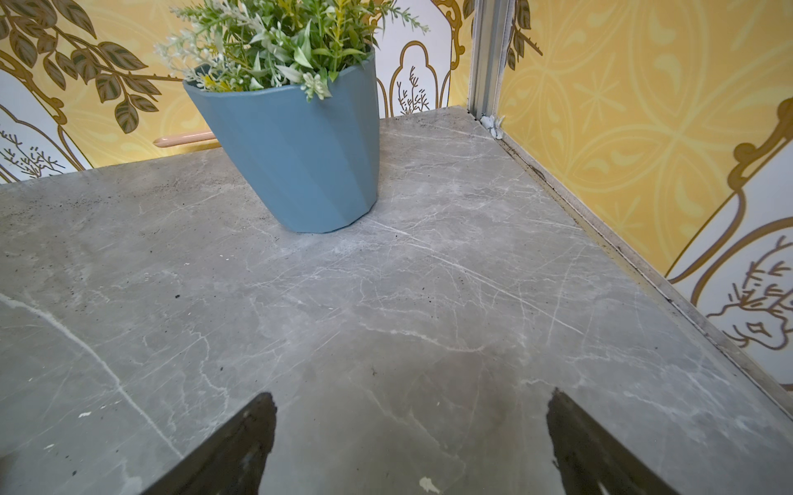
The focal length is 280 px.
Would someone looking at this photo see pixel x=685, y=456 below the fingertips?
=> Yes.
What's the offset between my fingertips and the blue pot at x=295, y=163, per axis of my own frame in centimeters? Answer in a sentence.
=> I'd say 8.2 cm left, 4.9 cm up and 14.6 cm forward.
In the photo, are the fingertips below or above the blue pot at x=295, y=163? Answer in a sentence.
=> In the photo, the fingertips are below the blue pot at x=295, y=163.
